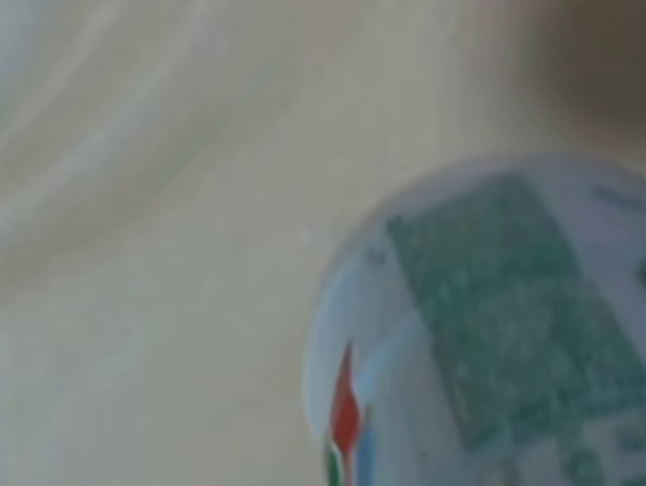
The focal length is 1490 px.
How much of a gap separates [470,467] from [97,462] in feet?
0.52

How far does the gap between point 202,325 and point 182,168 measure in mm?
29

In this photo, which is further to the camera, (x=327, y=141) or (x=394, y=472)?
(x=327, y=141)

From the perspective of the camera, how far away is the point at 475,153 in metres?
0.26

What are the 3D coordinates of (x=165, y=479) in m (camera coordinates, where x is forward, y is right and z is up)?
(0.274, -0.029, -0.044)

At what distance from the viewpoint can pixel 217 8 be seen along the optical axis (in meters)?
0.25

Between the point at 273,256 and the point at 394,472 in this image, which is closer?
the point at 394,472

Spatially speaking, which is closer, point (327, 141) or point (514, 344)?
point (514, 344)

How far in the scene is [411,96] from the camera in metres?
0.26

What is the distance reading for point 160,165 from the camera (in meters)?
0.26

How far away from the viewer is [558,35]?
0.26 m

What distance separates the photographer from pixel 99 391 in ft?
0.88

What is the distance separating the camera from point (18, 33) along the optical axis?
0.818 feet

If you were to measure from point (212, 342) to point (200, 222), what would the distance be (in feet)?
0.07

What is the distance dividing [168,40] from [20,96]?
1.06 inches

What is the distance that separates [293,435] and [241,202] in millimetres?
45

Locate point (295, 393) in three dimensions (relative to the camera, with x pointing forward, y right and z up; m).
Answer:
(0.271, -0.005, -0.027)

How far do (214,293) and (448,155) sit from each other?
47mm

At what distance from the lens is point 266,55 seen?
0.25m

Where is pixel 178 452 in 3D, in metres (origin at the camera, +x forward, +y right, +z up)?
(0.273, -0.027, -0.039)

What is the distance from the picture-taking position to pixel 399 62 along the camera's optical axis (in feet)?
0.84
